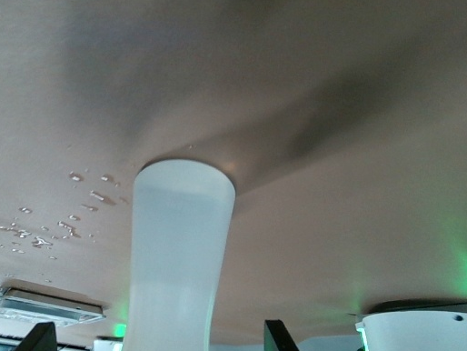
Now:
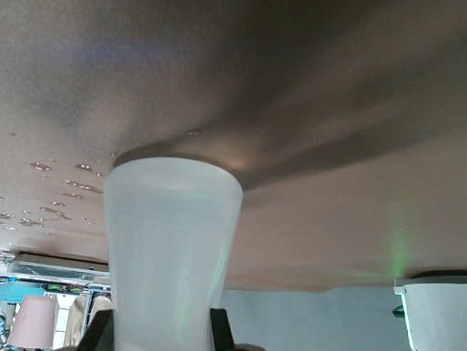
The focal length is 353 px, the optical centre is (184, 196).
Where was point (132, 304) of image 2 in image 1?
[142, 259]
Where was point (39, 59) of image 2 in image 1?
[107, 92]
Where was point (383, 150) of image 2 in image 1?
[308, 163]
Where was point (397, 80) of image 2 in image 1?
[302, 113]
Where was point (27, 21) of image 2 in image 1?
[109, 70]
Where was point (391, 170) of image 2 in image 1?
[317, 181]
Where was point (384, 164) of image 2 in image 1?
[312, 175]
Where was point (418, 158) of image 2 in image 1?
[331, 170]
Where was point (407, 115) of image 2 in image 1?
[314, 136]
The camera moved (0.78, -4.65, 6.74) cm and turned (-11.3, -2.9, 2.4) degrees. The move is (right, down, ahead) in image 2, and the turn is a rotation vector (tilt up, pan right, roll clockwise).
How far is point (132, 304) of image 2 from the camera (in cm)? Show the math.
Match in image 1: (142, 259)
Lens distortion: small
With the camera's turn undone = (142, 259) rotated by (11.3, 2.9, -2.4) degrees = (162, 190)
Disparity in y = 190 - 304 = -114 px
Pixels from centre = 190 - 196 = -6 px
Depth = (focal length * move down - pixels from centre * move ahead) / disparity = (353 * (-4.65) - (-6) * 6.74) / (-114) = (-1641.45 - (-40.44)) / (-114) = -1601.01 / (-114) = 14.0 cm
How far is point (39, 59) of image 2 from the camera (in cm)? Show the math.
Match in image 1: (107, 92)
Lens distortion: small
With the camera's turn undone = (107, 92) rotated by (11.3, 2.9, -2.4) degrees = (114, 15)
Disparity in x = 114 - 39 = 75 px
Pixels from centre = 114 - 184 = -70 px
Depth = (focal length * move right - pixels from centre * move ahead) / disparity = (353 * 0.78 - (-70) * 6.74) / 75 = (275.34 - (-471.8)) / 75 = 747.14 / 75 = 10.0 cm
